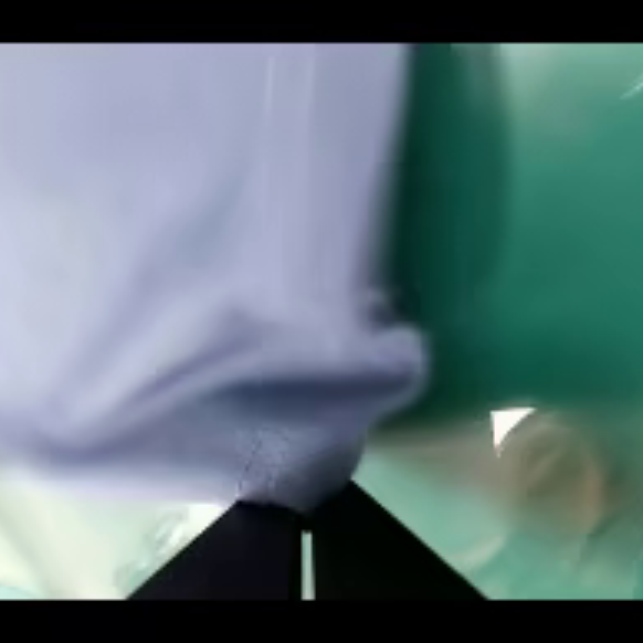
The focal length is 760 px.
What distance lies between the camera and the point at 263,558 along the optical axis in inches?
4.47

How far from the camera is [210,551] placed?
11.4 centimetres

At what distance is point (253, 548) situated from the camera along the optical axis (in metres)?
0.116

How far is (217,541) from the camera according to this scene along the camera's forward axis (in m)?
0.118
